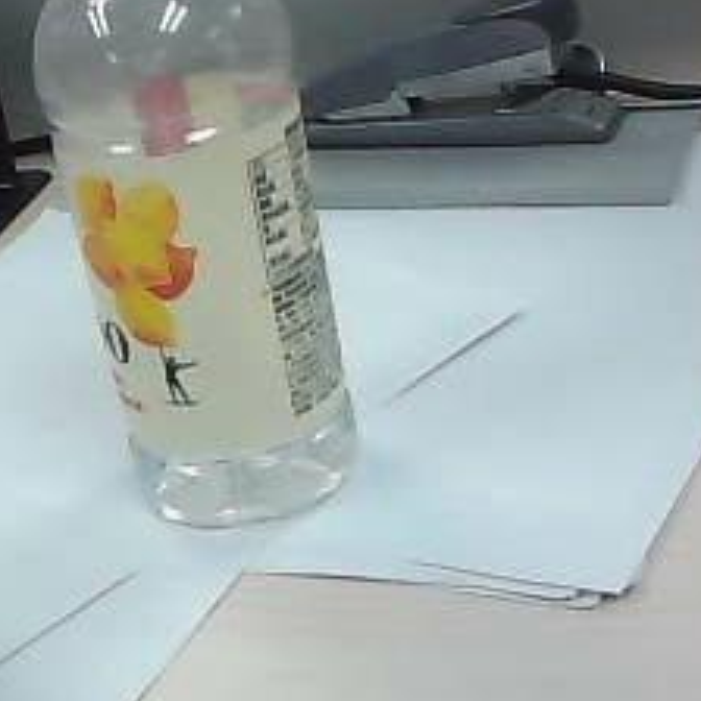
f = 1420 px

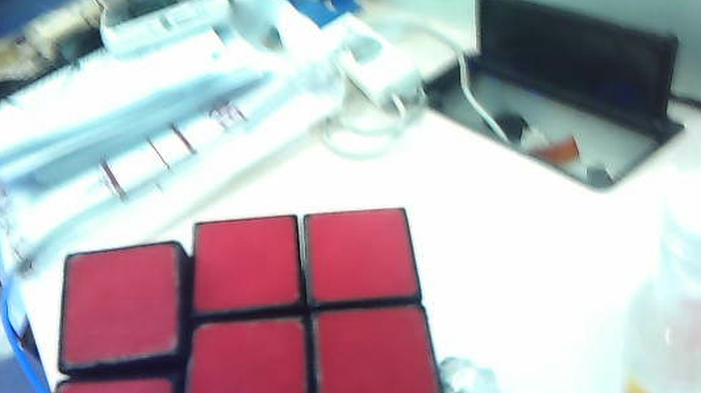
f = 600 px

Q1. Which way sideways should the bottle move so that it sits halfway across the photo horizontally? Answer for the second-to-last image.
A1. right

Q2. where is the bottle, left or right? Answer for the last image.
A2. right

